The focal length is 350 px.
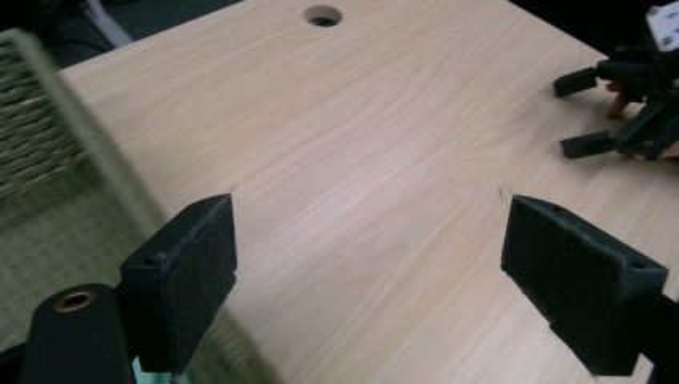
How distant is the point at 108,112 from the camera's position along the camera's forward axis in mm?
327

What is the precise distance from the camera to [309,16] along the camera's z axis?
1.490 ft

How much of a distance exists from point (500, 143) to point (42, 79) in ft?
1.214

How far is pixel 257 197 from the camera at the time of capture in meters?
0.297

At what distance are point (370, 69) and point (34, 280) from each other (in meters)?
0.356

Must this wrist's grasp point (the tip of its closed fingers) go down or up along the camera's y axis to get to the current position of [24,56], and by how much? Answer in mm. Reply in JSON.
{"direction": "up", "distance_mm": 87}

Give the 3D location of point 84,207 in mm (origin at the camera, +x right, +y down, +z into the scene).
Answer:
(-202, 12, 272)

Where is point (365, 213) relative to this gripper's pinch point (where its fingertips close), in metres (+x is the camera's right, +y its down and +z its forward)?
(0.013, 0.011, 0.185)

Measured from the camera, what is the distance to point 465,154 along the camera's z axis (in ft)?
1.130

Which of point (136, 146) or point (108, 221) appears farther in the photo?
point (136, 146)

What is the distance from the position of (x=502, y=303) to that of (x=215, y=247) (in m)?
0.253

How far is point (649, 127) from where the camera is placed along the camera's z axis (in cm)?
30.9

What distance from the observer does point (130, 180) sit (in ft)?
0.542

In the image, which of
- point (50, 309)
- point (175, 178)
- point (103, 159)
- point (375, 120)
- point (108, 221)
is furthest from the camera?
point (375, 120)

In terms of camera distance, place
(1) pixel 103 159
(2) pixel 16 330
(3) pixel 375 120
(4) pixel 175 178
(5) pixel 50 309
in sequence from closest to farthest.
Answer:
1. (5) pixel 50 309
2. (1) pixel 103 159
3. (2) pixel 16 330
4. (4) pixel 175 178
5. (3) pixel 375 120

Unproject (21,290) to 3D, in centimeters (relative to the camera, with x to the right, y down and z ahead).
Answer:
(-21.9, 6.8, 23.8)

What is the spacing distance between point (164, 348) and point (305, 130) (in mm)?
288

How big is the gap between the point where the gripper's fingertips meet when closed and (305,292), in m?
0.165

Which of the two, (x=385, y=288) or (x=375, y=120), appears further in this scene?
(x=375, y=120)

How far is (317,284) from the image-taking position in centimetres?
26.3

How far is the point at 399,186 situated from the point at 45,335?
28.2cm

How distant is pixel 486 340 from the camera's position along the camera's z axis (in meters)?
0.254

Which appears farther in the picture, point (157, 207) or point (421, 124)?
point (421, 124)

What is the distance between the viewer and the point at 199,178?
30.1cm

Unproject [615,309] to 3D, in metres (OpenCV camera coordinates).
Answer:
(0.052, 0.022, 0.064)

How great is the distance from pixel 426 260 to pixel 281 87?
23.0cm

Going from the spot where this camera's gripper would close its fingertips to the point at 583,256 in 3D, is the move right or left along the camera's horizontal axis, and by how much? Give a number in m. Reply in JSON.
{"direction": "right", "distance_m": 0.041}
